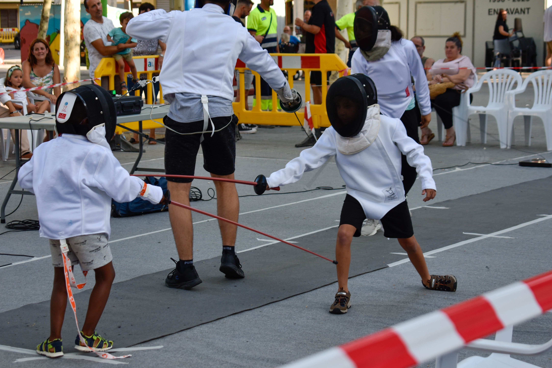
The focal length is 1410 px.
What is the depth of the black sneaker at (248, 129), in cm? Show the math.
Edge pixels: (238, 128), (256, 128)
Actual size parallel to the image plane ≈ 30.8 cm
Size in pixels = 256 - 238 = 18 px
Distance = focal length × actual size / size in pixels = 1410 × 30.8 / 18 = 2412.7 cm
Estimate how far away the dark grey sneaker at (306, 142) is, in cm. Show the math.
Edge pixels: (295, 147), (313, 135)
Actual size parallel to the image plane ≈ 31.2 cm
Size in pixels = √((313 - 295)² + (147 - 135)²) = 22 px
Distance = focal length × actual size / size in pixels = 1410 × 31.2 / 22 = 1999.6 cm
